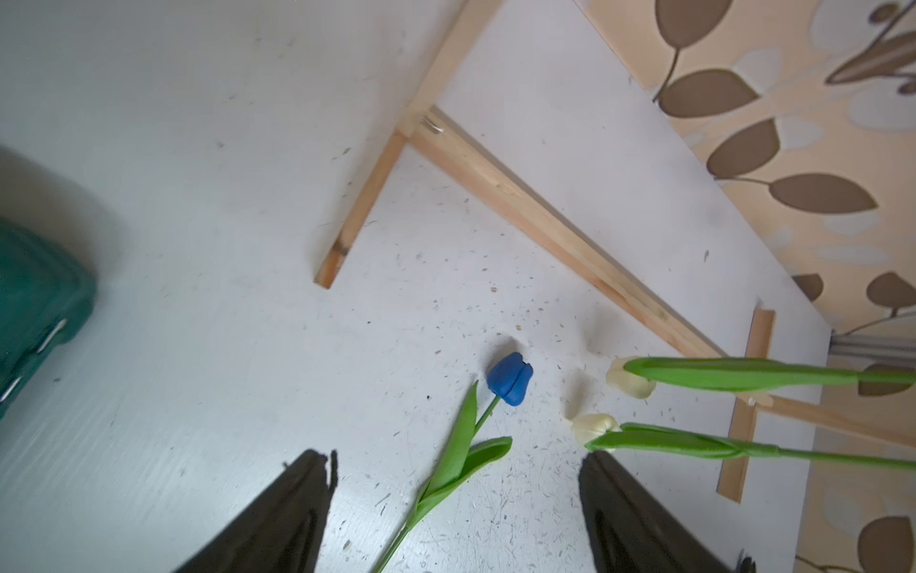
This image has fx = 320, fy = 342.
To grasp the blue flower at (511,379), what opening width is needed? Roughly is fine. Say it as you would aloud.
three centimetres
